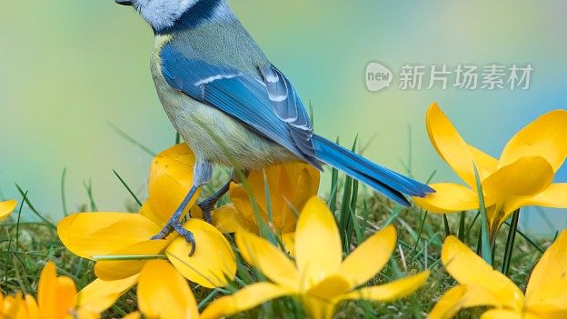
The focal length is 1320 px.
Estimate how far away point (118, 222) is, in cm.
37.9
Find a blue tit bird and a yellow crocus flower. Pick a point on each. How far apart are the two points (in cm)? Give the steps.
Blue tit bird: at (230, 91), depth ~ 45.3 cm
Yellow crocus flower: at (317, 267), depth ~ 33.6 cm
Offset across the image ~ 4.8 cm
Depth offset = 45.3 - 33.6 = 11.7 cm
Straight-line distance = sqrt(offset across the image**2 + depth offset**2) = sqrt(4.8**2 + 11.7**2) = 12.6 cm
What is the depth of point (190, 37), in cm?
48.1
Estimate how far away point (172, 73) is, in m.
0.467
